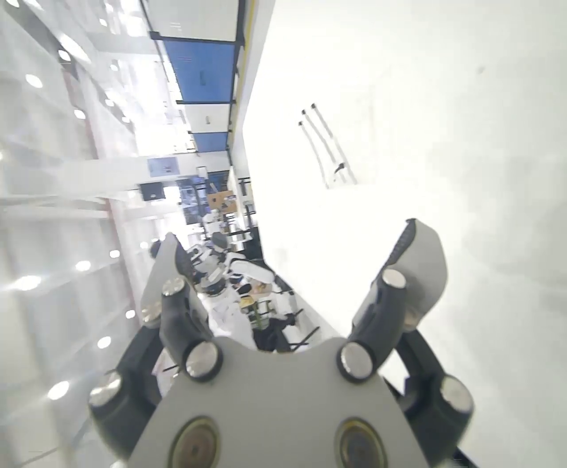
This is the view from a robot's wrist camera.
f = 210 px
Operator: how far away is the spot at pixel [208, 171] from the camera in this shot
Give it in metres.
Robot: Approx. 5.346 m
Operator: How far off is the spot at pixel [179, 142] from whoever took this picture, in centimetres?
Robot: Approx. 535.8 cm
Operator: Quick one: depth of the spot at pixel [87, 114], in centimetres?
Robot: Approx. 449.4 cm
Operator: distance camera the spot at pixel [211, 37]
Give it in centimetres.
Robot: Approx. 232.0 cm
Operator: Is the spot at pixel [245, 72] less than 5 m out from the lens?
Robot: Yes
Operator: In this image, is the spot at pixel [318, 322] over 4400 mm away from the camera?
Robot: No
